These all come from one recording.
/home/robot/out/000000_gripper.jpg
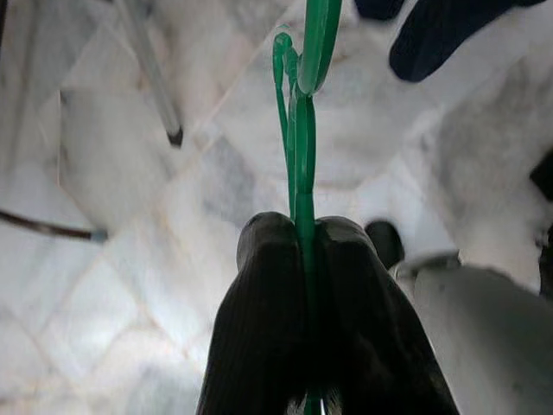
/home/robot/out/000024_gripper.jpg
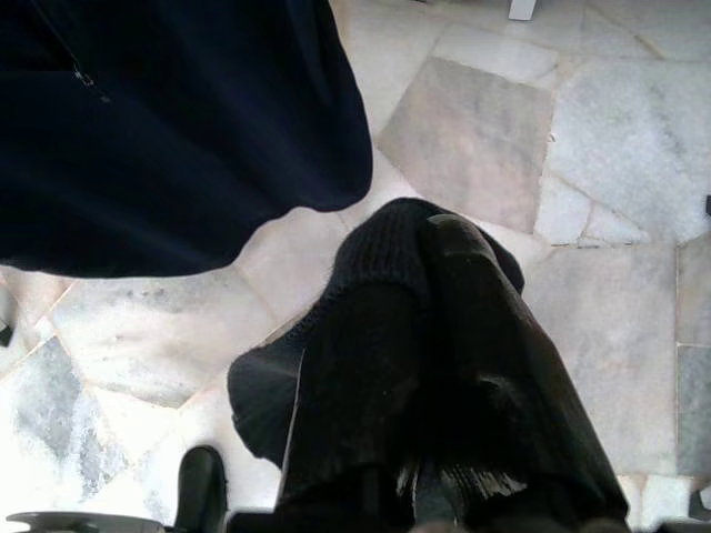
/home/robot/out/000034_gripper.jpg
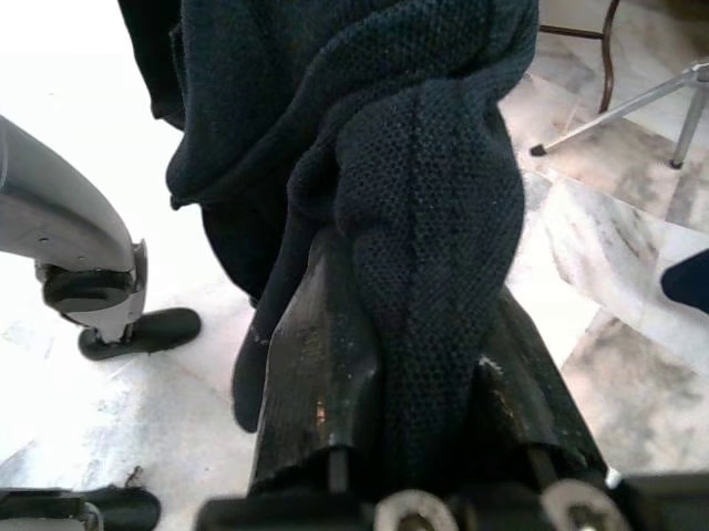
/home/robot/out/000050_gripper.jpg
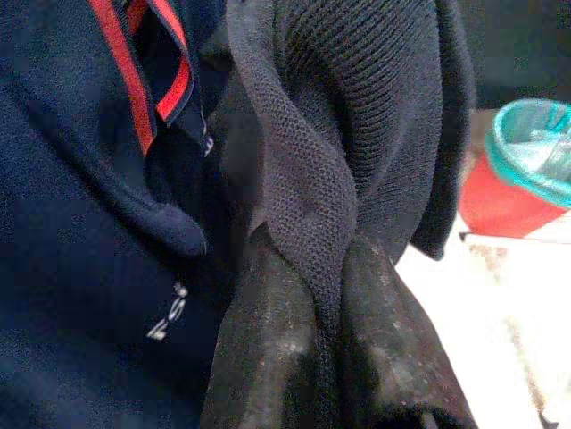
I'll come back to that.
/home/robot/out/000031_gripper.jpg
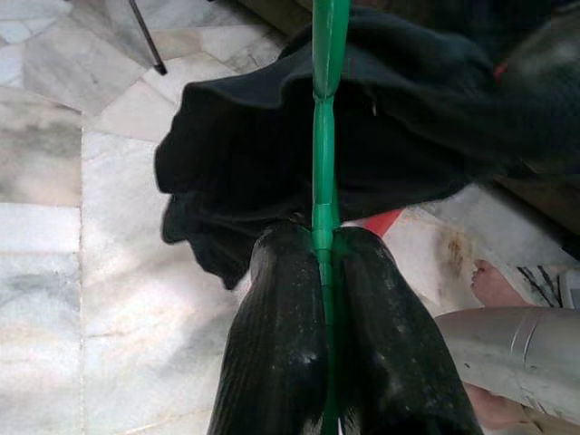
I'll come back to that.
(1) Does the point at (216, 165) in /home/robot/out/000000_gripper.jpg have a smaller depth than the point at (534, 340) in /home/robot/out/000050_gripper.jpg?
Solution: Yes
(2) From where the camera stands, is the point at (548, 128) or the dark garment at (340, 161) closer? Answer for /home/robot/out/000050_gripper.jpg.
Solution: dark garment at (340, 161)
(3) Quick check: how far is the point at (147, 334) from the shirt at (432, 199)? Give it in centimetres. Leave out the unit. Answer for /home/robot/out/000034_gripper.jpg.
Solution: 72.1
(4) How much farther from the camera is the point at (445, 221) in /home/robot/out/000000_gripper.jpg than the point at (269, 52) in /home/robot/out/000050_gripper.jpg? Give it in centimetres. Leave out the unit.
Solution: 49.0
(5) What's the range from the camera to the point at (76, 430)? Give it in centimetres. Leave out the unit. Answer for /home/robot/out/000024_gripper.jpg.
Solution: 64.7
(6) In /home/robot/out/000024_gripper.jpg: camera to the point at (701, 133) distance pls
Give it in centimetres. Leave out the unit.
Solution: 68.3
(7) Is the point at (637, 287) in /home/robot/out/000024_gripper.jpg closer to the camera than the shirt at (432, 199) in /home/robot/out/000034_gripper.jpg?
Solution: No
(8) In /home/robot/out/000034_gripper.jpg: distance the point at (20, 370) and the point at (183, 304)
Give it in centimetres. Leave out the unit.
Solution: 24.6
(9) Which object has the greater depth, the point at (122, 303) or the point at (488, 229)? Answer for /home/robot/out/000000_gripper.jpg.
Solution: point at (122, 303)
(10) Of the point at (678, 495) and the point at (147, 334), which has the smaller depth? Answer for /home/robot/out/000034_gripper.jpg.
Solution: point at (678, 495)
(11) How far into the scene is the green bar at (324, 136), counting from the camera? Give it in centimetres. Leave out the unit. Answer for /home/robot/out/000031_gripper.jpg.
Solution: 10.7
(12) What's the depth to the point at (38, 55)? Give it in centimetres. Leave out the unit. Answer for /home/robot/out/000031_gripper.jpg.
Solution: 95.3
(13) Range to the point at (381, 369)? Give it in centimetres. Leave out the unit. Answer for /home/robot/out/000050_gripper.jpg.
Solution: 5.4
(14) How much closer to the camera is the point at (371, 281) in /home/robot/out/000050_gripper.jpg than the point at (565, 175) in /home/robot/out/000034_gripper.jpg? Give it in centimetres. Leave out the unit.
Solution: 98.5
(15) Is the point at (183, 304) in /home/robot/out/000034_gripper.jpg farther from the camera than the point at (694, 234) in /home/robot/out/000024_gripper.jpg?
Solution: Yes
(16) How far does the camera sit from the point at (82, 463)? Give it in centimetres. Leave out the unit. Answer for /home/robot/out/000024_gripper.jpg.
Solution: 63.3
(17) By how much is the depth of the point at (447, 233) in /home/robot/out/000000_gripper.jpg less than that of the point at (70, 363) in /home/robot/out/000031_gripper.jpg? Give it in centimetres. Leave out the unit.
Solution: 10.0
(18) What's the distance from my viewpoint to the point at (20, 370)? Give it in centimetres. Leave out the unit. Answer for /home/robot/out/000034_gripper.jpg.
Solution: 66.6
